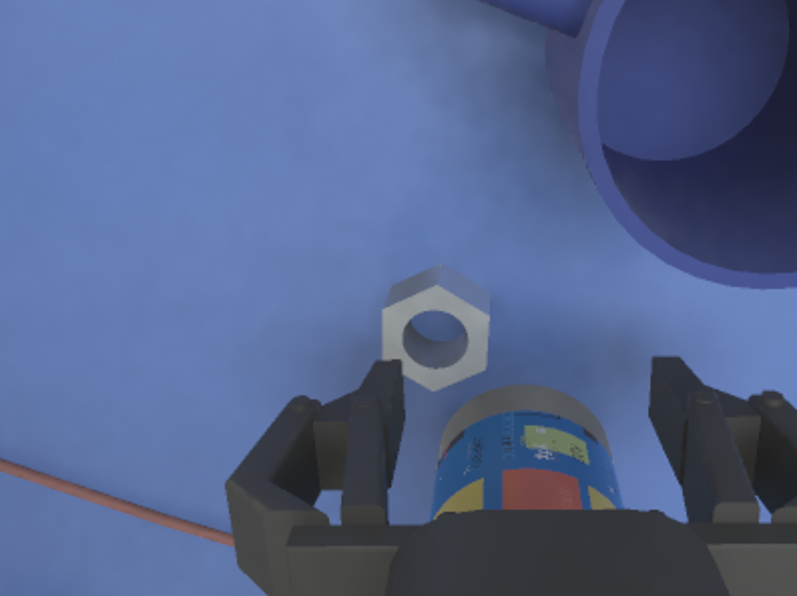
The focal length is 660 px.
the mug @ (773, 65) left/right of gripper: right
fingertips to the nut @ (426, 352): 46 millimetres
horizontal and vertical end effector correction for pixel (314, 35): 60 millimetres left, 90 millimetres up
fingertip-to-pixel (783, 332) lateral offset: 85 millimetres right
